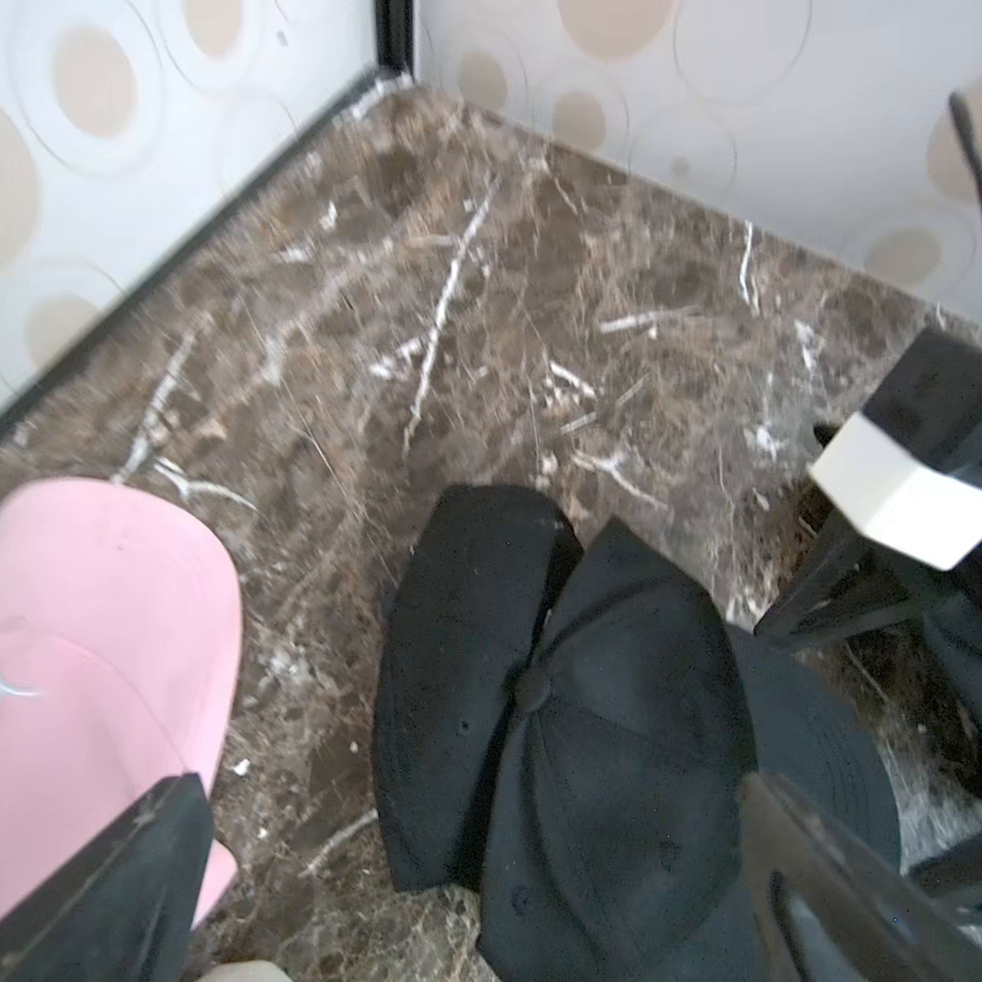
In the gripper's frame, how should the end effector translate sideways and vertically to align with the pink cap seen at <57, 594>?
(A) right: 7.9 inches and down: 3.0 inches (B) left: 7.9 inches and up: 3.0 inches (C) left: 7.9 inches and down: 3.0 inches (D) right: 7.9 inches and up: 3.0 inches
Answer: C
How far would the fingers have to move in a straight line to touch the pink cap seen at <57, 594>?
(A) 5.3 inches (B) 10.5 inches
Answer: B
